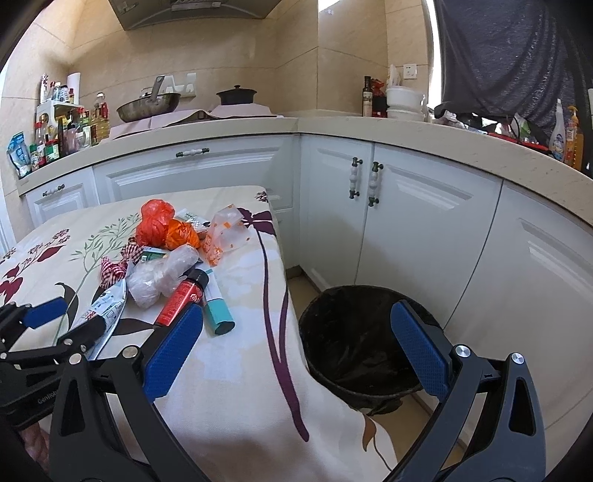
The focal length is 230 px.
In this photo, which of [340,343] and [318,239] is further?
[318,239]

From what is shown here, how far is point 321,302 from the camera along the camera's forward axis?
0.451 m

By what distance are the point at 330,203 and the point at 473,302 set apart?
553 mm

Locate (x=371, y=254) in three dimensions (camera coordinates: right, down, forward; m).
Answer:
(0.212, 0.045, 0.638)

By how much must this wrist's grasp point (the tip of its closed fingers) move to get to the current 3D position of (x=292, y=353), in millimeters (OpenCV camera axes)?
(-5, 46, 22)

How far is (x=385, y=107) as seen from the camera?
86.9cm

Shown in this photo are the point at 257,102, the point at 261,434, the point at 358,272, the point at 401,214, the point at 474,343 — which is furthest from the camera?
the point at 257,102

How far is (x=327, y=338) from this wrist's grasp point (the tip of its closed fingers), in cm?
39.5

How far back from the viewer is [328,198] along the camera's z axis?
78.2cm

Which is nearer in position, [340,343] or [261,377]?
[261,377]

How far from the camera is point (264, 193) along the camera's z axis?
0.489 m

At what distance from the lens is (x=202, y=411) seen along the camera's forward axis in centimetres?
10.3

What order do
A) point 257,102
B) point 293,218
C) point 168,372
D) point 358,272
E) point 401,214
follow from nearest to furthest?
point 168,372 → point 401,214 → point 358,272 → point 293,218 → point 257,102

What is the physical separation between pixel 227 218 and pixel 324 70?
93.3 cm

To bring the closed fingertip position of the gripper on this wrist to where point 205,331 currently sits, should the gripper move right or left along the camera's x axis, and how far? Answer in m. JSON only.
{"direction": "left", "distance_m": 0.075}

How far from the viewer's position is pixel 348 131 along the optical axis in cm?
56.8

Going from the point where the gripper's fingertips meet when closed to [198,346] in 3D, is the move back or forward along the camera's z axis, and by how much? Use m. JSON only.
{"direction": "forward", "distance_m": 0.020}

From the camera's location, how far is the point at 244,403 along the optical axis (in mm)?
113

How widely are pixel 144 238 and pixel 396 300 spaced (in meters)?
0.480

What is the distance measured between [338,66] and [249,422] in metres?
1.175

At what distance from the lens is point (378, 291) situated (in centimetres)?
47.3

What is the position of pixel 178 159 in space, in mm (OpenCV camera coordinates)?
(-411, -275, 680)

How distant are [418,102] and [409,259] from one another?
732 millimetres

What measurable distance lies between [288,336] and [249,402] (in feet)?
0.203

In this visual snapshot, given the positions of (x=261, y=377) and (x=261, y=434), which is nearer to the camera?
(x=261, y=434)

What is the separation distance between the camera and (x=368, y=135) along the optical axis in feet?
1.675

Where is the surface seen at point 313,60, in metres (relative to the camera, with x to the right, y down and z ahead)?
(0.072, -0.797, 0.796)
